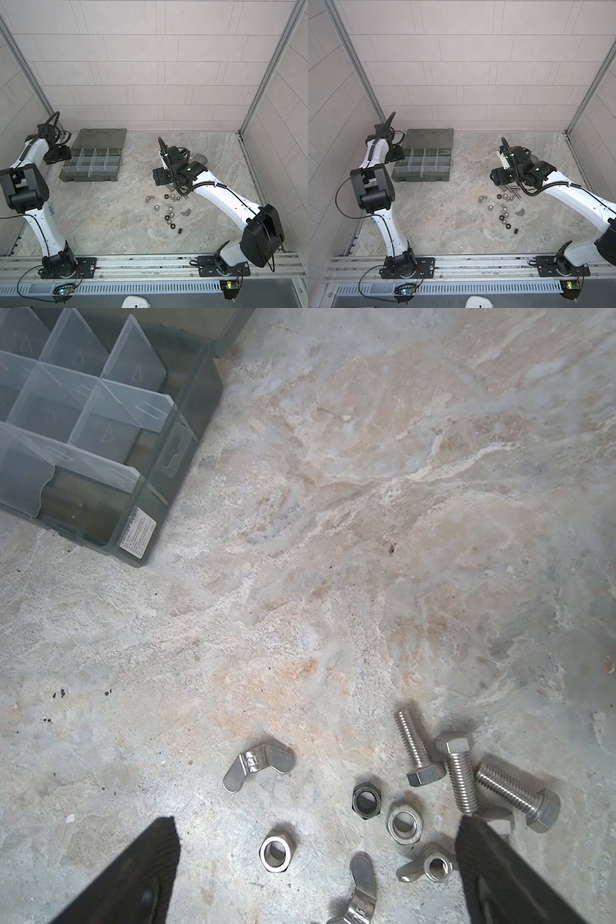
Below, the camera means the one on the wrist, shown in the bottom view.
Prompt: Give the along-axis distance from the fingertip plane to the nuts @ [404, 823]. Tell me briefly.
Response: Around 108 millimetres forward.

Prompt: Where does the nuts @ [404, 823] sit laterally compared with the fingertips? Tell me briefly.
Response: 68 millimetres right or so.

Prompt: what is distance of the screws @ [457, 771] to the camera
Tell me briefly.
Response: I'd say 241 millimetres.

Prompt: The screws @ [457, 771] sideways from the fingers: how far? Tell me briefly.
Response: 102 millimetres right to line up with the screws @ [457, 771].

